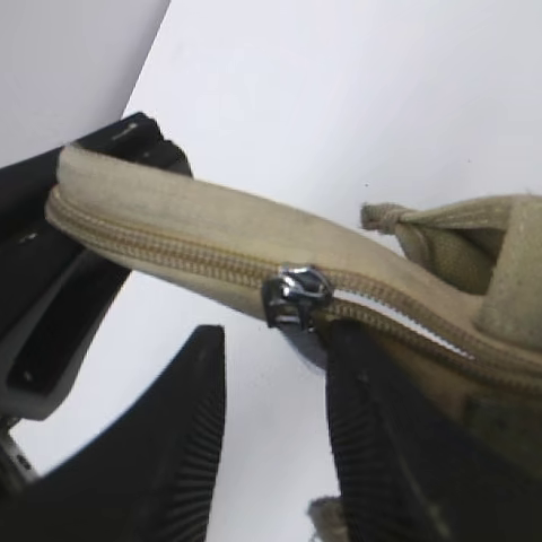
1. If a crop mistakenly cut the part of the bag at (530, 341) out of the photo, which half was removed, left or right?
right
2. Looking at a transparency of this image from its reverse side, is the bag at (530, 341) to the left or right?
left
